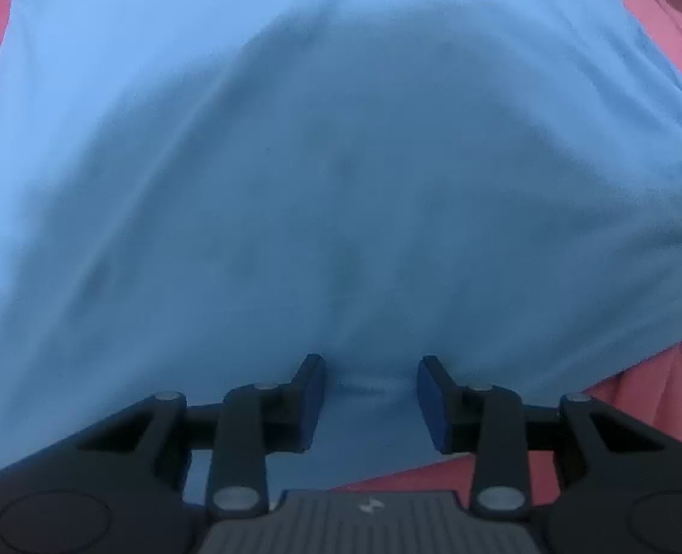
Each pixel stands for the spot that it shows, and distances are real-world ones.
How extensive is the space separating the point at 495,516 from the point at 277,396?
0.06 metres

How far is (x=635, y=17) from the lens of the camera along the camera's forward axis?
224 mm

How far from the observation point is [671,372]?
155 millimetres

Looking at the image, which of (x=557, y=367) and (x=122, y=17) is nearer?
(x=557, y=367)

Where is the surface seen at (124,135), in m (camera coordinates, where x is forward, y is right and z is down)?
(0.166, -0.092, -0.058)

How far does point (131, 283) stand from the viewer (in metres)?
0.15

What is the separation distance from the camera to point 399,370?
151 millimetres

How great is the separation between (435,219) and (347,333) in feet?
0.17

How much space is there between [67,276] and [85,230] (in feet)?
0.06

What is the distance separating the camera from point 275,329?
0.497 ft

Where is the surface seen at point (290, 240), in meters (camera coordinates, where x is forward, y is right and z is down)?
(0.159, -0.018, -0.013)

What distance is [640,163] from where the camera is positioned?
7.00 inches

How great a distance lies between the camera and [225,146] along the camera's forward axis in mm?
167

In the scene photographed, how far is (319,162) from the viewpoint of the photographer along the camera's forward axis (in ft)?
0.55

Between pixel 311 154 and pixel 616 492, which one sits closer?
pixel 616 492

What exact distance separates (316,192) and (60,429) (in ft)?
0.43

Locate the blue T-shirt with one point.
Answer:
[342,141]

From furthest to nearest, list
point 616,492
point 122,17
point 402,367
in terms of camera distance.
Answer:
point 122,17 → point 402,367 → point 616,492
